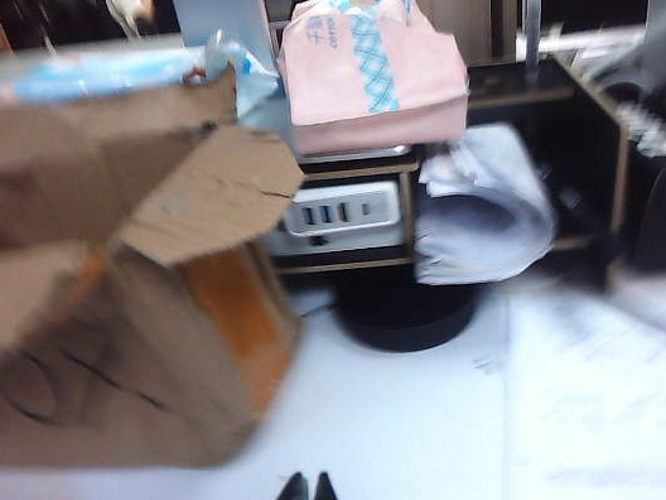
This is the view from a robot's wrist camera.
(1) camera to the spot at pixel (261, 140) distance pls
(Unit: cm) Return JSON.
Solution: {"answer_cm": 28.7}
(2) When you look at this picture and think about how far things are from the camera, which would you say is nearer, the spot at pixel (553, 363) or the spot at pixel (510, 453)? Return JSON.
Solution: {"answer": "spot at pixel (510, 453)"}
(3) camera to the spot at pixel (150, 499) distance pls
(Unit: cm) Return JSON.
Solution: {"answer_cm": 29.9}
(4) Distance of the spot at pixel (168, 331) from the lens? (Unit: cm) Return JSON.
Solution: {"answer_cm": 25.8}
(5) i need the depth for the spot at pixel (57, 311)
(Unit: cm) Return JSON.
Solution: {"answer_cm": 20.3}
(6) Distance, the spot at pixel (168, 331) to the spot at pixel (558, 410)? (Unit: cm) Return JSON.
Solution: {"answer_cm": 20.4}
